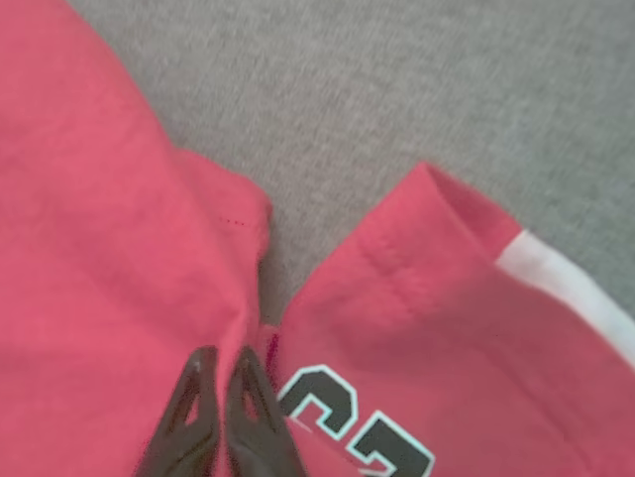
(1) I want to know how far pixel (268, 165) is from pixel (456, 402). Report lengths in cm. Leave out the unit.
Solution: 8.0
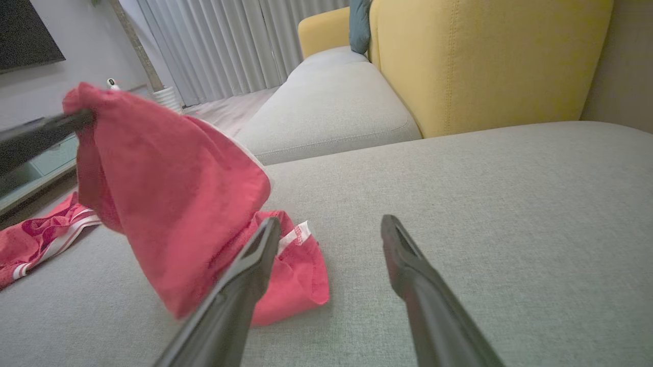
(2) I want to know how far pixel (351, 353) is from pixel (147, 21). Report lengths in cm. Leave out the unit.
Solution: 467.3
